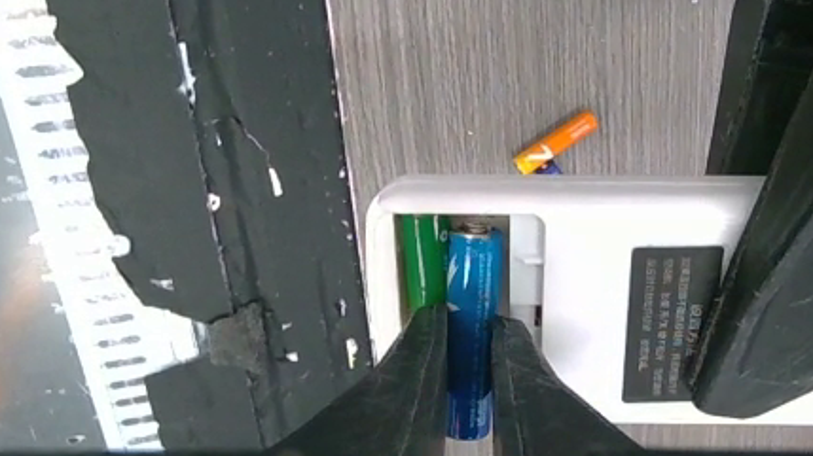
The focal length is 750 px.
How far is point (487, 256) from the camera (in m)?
0.14
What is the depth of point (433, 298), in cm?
14.4
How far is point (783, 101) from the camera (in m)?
0.14
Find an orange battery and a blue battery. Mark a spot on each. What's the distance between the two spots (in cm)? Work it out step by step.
Orange battery: at (582, 122), depth ≈ 34.8 cm
Blue battery: at (472, 267), depth ≈ 13.9 cm
Difference in the image plane ≈ 7.6 cm
Depth difference = 34.8 − 13.9 = 20.9 cm
Total distance = √(difference in the image plane² + depth difference²) = √(7.6² + 20.9²) = 22.2 cm
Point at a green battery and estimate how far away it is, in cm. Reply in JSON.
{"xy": [423, 233], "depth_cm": 14.0}
